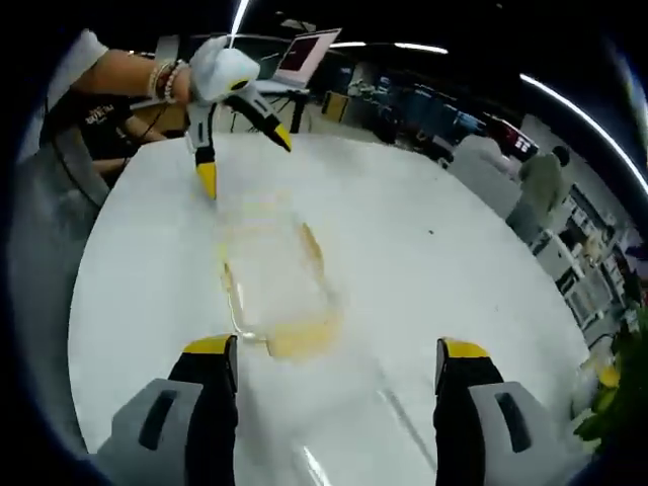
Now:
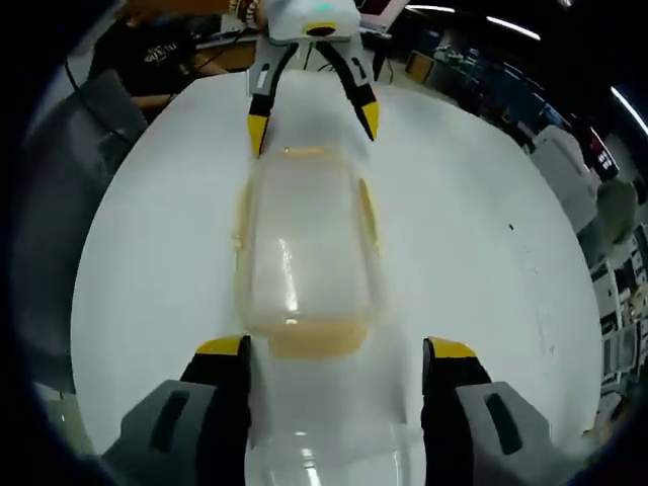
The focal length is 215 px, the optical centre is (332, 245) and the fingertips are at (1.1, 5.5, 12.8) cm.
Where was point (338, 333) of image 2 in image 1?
[312, 327]
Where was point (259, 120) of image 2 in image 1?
[208, 167]
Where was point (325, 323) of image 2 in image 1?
[301, 321]
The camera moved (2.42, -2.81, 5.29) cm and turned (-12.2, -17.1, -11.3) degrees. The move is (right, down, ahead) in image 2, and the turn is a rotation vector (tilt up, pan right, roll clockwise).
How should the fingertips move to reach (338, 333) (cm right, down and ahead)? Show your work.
In image 1: (312, 327)
Lens distortion: small
Without the rotation = (312, 327) rotated by (12.2, 17.1, 11.3) degrees = (365, 279)
Parallax in y = 279 - 333 = -54 px
Pixels from centre = 279 - 245 = 34 px
Depth = (focal length * move down - pixels from centre * move ahead) / parallax = (215 * (-2.81) - 34 * 5.29) / (-54) = (-604.15 - 179.86) / (-54) = -784.01 / (-54) = 14.5 cm
Right of the camera: about 0.4 cm
Down from the camera: about 6.3 cm
Offset = (right, down, depth) - fingertips = (0.4, 6.3, 14.5) - (1.1, 5.5, 12.8) = (-0.7, 0.8, 1.7) cm
Between the fingers? no
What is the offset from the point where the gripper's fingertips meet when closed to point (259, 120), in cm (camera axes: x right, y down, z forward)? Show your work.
In image 1: (208, 167)
Lens distortion: too large to triangulate
Estimated depth: about 18.1 cm
Right of the camera: about -7.4 cm
Down from the camera: about -12.6 cm
Offset = (right, down, depth) - fingertips = (-7.4, -12.6, 18.1) - (1.1, 5.5, 12.8) = (-8.5, -18.1, 5.3) cm
Between the fingers? no
